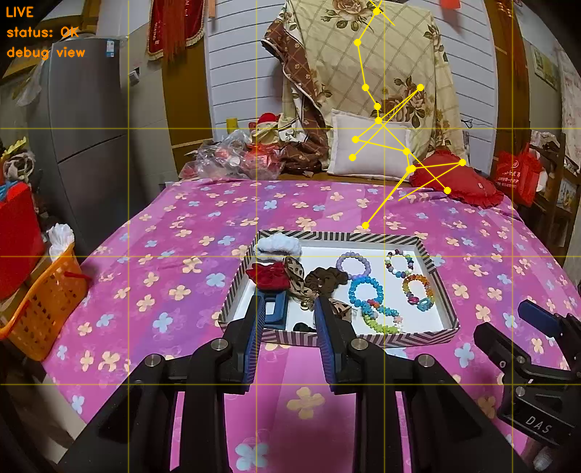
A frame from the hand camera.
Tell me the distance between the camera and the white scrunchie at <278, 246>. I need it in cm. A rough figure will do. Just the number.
39
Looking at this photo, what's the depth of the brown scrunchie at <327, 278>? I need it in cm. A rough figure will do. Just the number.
33
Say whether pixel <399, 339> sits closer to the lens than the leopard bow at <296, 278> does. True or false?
True.
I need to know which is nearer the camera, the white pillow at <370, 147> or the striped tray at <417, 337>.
striped tray
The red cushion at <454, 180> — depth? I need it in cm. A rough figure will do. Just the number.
68
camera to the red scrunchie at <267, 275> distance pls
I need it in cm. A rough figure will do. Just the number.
33
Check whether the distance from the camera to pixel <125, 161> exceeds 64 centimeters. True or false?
True.
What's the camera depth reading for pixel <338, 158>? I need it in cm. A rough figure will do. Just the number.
94
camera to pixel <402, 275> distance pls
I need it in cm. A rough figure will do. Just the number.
36
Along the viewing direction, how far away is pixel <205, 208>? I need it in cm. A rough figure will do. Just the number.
65
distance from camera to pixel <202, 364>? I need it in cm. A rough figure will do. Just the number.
7
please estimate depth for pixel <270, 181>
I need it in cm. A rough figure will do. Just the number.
81
